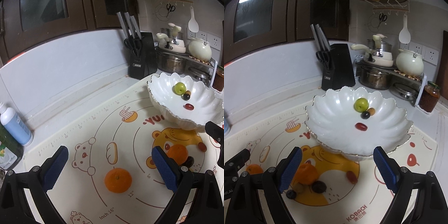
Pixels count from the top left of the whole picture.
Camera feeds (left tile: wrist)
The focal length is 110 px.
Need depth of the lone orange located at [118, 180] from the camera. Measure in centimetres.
14.4
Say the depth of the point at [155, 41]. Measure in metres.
0.548
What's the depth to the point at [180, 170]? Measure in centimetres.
6.2
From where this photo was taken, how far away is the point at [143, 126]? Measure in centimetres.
27.2
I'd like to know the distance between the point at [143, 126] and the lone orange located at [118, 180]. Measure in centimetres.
16.4
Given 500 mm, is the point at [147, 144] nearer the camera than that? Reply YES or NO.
YES.
